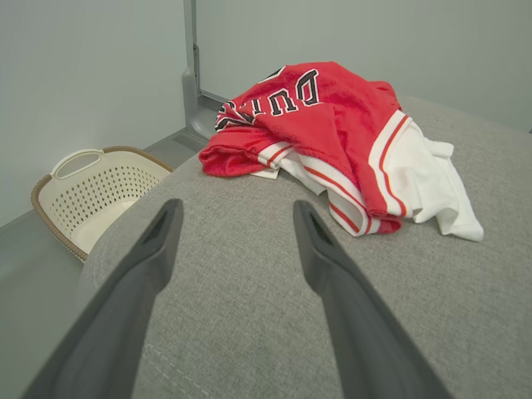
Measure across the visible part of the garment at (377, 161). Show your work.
True span ≈ 24.9 cm
Edge pixels: (230, 100), (469, 200)
Span in pixels = sqrt((469 - 230)^2 + (200 - 100)^2) = 259 px
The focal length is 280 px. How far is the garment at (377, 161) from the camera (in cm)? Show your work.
Distance from the camera = focal length * true span / span in pixels = 280 * 24.9 / 259 = 26.9 cm
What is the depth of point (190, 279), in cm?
19.1
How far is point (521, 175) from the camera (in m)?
0.257
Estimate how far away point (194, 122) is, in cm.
82.2
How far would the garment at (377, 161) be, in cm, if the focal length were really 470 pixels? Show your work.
Distance from the camera = focal length * true span / span in pixels = 470 * 24.9 / 259 = 45.2 cm
